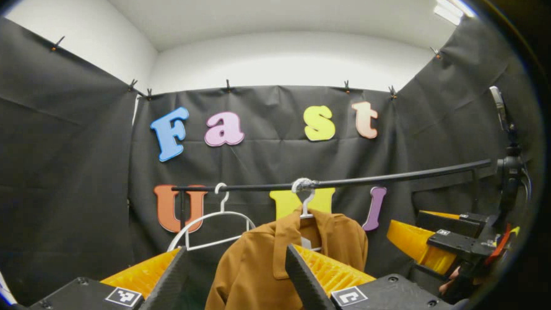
### camera to the surface at 326,49 longer than camera to the surface at 146,94? Yes or no?
yes

### camera to the surface at 134,225 longer than camera to the surface at 355,103? Yes or no?
no

### camera to the surface at 248,65 longer than camera to the surface at 126,139? Yes or no?
yes

### Depth to the surface at 377,174, please. In mm, please. No need to be exact.
959 millimetres

### How distant is the surface at 355,103 from the surface at 126,139 in mm? No need to be exact.
1314 millimetres

